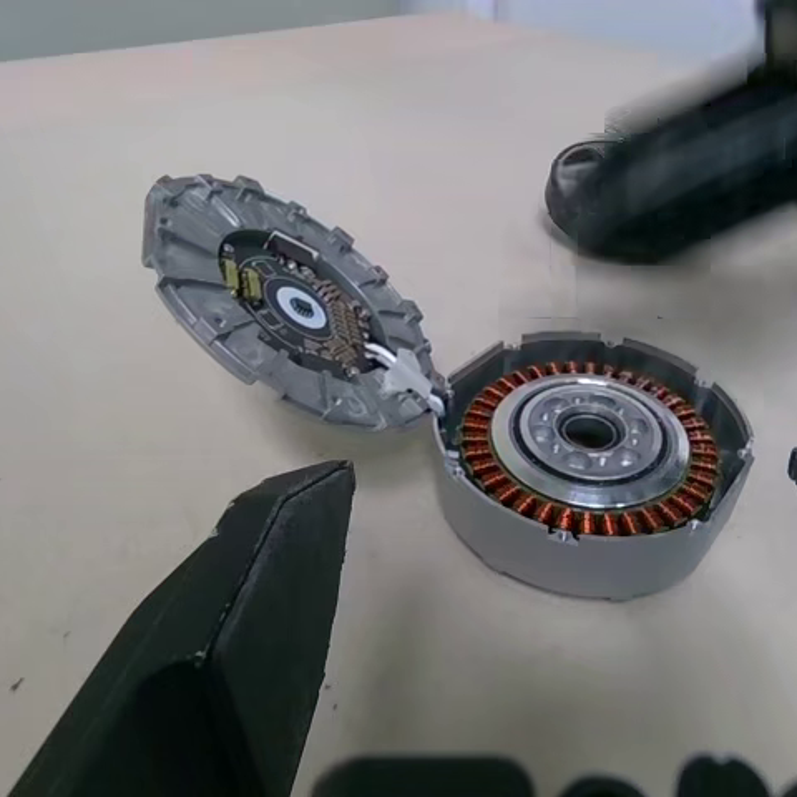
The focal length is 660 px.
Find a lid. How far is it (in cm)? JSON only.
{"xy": [268, 286], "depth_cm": 17.3}
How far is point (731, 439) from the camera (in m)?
0.183
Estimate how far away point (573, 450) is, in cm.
17.5
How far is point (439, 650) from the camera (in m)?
0.152
